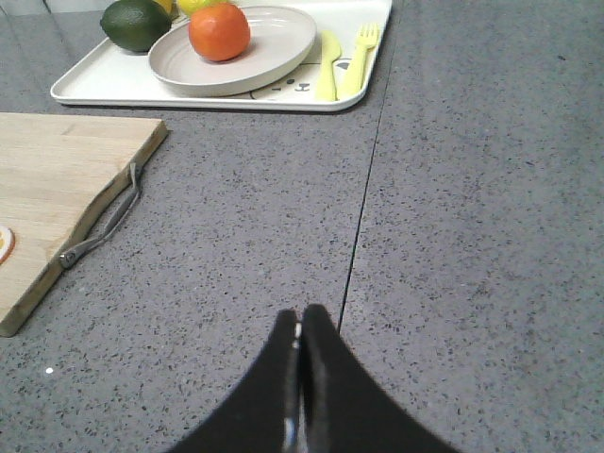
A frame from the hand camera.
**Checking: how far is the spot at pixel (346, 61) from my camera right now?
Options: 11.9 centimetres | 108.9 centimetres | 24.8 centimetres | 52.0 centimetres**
52.0 centimetres

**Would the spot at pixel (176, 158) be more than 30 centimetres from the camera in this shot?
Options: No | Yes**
Yes

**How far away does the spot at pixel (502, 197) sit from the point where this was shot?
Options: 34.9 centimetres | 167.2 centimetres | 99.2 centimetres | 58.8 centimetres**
34.9 centimetres

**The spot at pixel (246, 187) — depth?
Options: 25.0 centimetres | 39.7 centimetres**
39.7 centimetres

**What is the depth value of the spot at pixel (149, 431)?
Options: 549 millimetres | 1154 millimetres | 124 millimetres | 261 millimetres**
261 millimetres

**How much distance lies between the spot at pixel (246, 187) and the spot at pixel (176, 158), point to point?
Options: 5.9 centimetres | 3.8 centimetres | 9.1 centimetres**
9.1 centimetres

